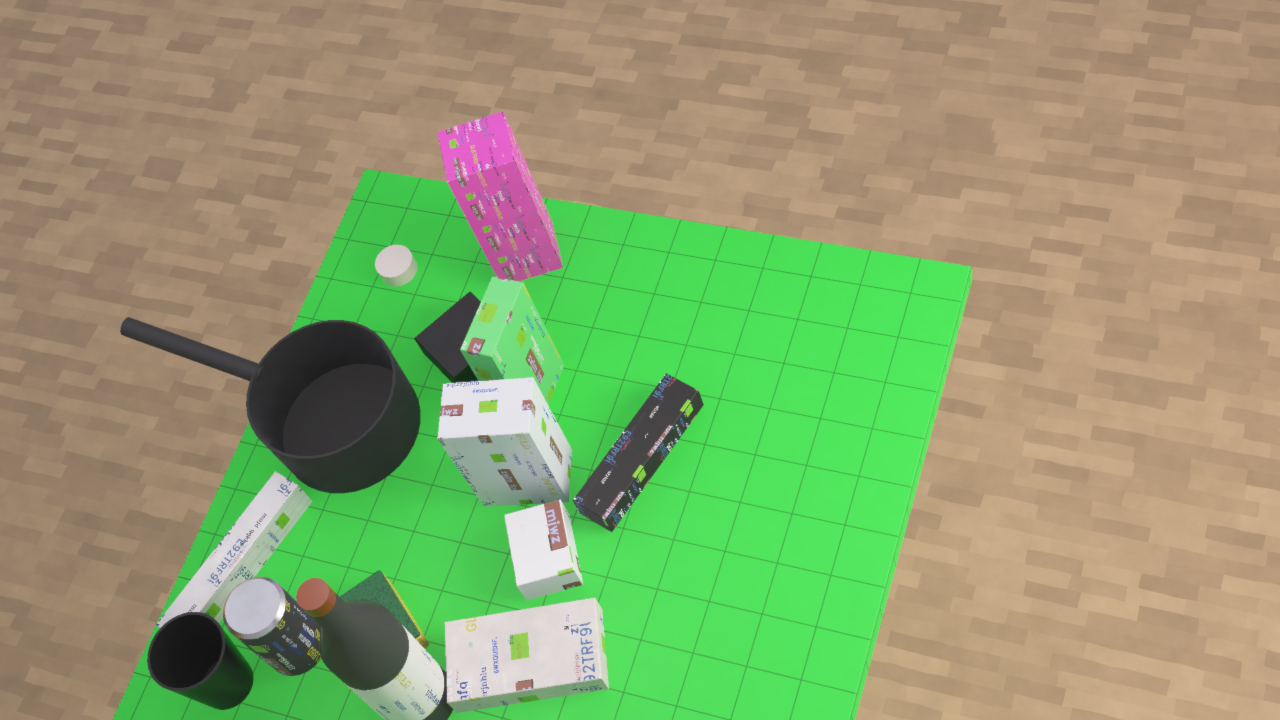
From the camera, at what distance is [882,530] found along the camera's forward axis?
170.4 cm

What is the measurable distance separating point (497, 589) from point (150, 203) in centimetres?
186.0

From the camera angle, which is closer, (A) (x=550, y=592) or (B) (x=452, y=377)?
(A) (x=550, y=592)

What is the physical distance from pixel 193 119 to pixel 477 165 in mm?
1835

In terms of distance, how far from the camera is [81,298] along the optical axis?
3249 mm

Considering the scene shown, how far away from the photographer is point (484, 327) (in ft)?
5.592

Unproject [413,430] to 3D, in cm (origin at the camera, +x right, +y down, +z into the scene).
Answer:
(-25.1, 7.8, 185.6)

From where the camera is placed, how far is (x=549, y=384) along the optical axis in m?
1.844

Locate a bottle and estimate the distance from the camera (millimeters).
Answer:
(375, 655), 1530 millimeters

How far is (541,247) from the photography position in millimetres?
1895

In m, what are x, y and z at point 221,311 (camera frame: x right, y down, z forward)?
(-0.791, -0.092, 3.165)

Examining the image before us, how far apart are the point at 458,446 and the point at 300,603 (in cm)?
28.0

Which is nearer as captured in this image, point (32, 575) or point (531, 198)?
point (531, 198)

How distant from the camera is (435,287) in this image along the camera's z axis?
1.962 metres

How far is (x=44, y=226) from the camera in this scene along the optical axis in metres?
3.358

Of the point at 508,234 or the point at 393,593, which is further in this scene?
the point at 508,234

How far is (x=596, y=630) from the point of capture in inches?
65.96

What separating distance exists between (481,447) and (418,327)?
0.304 meters
